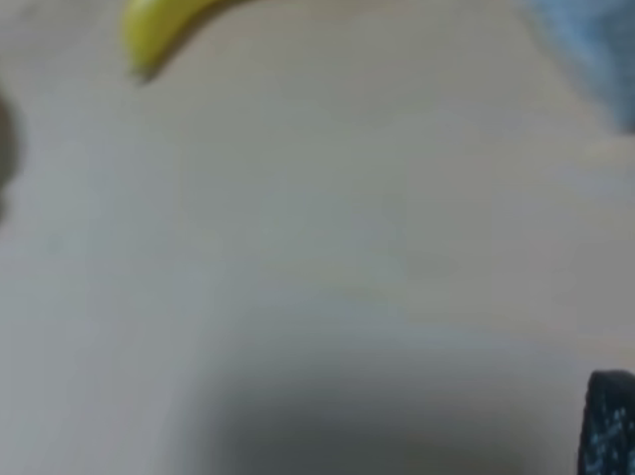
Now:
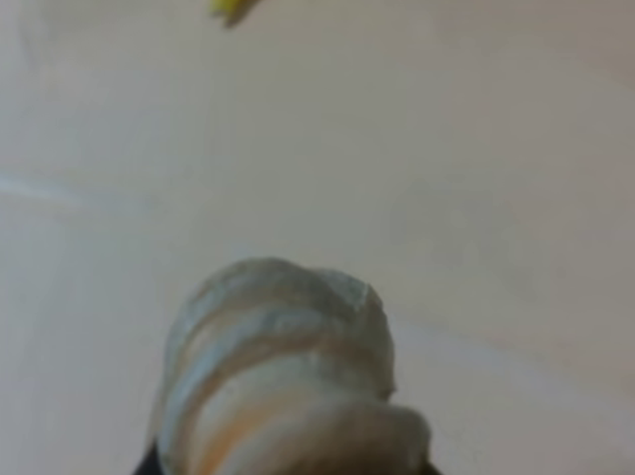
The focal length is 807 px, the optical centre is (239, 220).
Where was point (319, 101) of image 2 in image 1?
[230, 142]
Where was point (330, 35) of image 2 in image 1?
[234, 87]
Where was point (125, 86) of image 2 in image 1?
[50, 145]
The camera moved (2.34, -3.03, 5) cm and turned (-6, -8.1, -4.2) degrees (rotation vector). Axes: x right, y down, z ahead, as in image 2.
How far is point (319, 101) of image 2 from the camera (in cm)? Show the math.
Same point in image 1: (230, 142)
Lens distortion: small
With the camera's turn undone = (230, 142) rotated by (6, 8.1, 4.2) degrees = (355, 58)
Disparity in y = 58 - 101 = -43 px
Pixels from centre = 58 - 220 = -162 px
Depth = (focal length * move down - pixels from centre * move ahead) / disparity = (807 * (-3.03) - (-162) * 5) / (-43) = (-2445.21 - (-810)) / (-43) = -1635.21 / (-43) = 38.0 cm
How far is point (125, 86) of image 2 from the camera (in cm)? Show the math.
Same point in image 1: (50, 145)
Lens distortion: small
With the camera's turn undone = (50, 145) rotated by (6, 8.1, 4.2) degrees = (174, 52)
Disparity in x = 174 - 125 = 49 px
Pixels from centre = 174 - 239 = -65 px
Depth = (focal length * move right - pixels from centre * move ahead) / disparity = (807 * 2.34 - (-65) * 5) / 49 = (1888.38 - (-325)) / 49 = 2213.38 / 49 = 45.2 cm
